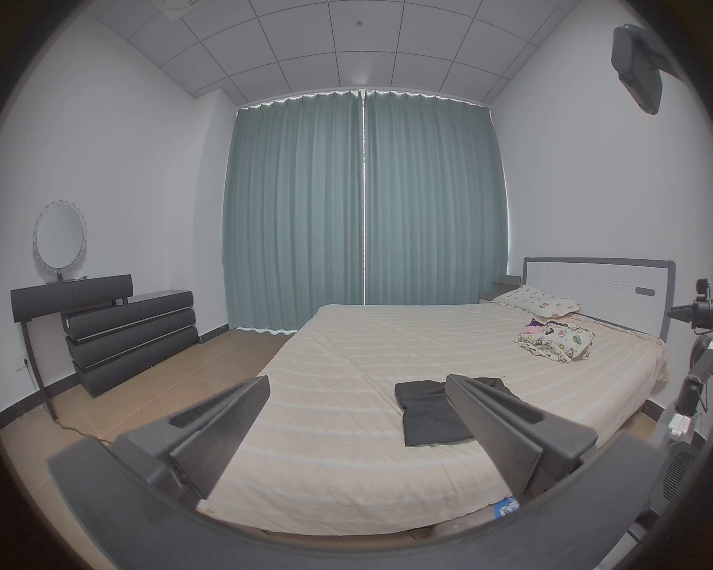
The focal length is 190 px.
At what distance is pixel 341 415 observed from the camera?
1.316 ft

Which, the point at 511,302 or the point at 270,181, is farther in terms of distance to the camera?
the point at 270,181

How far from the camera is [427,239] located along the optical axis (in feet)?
6.25

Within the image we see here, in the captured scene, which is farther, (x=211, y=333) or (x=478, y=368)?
(x=211, y=333)

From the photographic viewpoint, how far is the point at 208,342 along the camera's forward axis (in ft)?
5.53

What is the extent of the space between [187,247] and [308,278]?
50.67 inches

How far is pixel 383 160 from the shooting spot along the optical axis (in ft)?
5.97

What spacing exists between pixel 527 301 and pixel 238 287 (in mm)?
2885

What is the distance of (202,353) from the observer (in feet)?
4.71

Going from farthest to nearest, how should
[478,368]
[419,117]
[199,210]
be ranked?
[419,117] > [199,210] > [478,368]

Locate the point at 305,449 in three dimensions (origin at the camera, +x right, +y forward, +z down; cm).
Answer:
(-9.5, 29.5, 31.8)

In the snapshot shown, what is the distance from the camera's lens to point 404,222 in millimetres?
1894

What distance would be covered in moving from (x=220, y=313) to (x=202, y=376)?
3.402ft

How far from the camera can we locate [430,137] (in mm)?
1765

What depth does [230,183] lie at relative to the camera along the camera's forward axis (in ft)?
6.23

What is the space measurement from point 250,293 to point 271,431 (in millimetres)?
2035

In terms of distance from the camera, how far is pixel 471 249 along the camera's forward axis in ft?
6.25

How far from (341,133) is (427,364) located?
2.32 meters

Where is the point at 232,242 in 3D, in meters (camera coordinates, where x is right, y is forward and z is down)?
(-1.425, 1.993, -0.491)

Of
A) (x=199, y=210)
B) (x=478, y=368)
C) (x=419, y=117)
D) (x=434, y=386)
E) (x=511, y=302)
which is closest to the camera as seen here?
(x=434, y=386)

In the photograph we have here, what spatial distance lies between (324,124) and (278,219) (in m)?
1.22

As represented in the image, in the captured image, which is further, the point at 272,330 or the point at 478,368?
the point at 272,330

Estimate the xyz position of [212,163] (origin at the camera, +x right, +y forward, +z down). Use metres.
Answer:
(-1.578, 1.607, -1.353)
